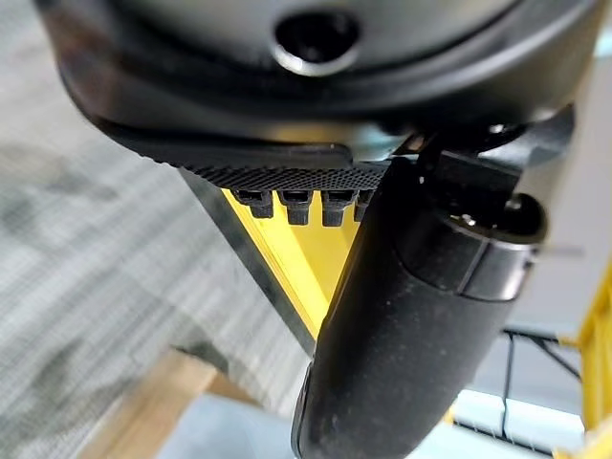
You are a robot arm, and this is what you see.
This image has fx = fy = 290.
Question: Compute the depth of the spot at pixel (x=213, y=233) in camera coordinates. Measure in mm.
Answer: From the viewpoint of this photo, the spot at pixel (x=213, y=233) is 792 mm away.

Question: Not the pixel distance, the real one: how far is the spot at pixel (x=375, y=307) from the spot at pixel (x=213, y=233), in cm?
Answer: The spot at pixel (x=375, y=307) and the spot at pixel (x=213, y=233) sit about 78.5 cm from each other.

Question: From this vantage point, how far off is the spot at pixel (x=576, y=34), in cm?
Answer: From where the picture was taken, the spot at pixel (x=576, y=34) is about 4.1 cm away.

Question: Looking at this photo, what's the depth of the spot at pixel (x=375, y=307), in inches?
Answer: Measured from the camera, the spot at pixel (x=375, y=307) is 2.6 in away.

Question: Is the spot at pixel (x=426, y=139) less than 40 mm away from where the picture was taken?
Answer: nope

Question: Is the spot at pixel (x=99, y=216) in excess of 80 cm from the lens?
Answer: nope

